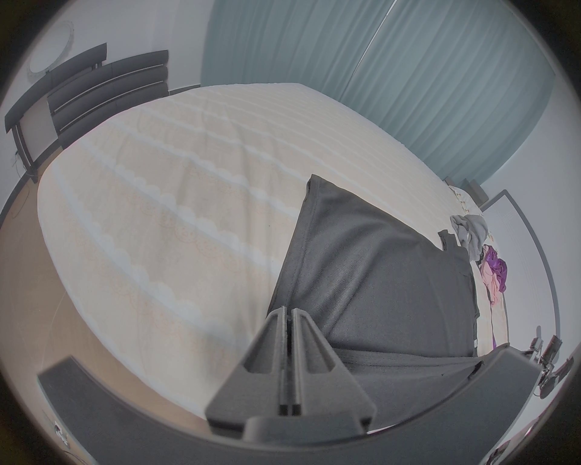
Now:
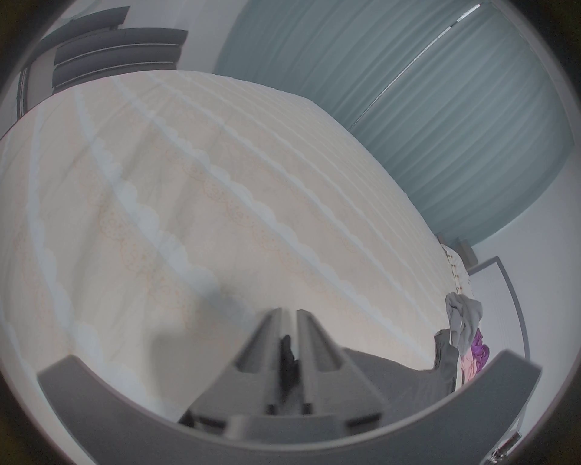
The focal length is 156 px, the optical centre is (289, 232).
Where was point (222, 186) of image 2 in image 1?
[285, 143]
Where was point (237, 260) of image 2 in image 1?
[303, 166]
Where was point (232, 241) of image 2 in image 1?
[299, 160]
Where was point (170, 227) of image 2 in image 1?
[275, 156]
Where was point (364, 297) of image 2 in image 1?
[365, 187]
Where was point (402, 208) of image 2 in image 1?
[396, 154]
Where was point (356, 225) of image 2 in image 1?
[354, 158]
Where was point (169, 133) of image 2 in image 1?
[246, 125]
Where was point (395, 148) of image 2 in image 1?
[386, 106]
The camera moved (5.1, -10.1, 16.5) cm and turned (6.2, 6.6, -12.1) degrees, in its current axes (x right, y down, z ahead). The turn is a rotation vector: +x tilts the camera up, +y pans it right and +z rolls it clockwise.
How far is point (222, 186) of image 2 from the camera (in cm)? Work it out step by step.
Same point in image 1: (285, 143)
Lens distortion: too large to triangulate
Depth ≈ 12.9 cm
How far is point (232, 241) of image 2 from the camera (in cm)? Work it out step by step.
Same point in image 1: (299, 160)
Lens distortion: small
With the camera's turn undone = (299, 160) rotated by (-6.2, -6.6, 12.1) degrees = (294, 181)
Parallax in x = 294 − 232 = 62 px
Pixels from centre = 294 − 289 = 5 px
Depth = (focal length × move right − pixels from centre × move ahead) / parallax = (156 × 5.1 − 5 × 16.5) / 62 = (795.6 − 82.5) / 62 = 713.1 / 62 = 11.5 cm
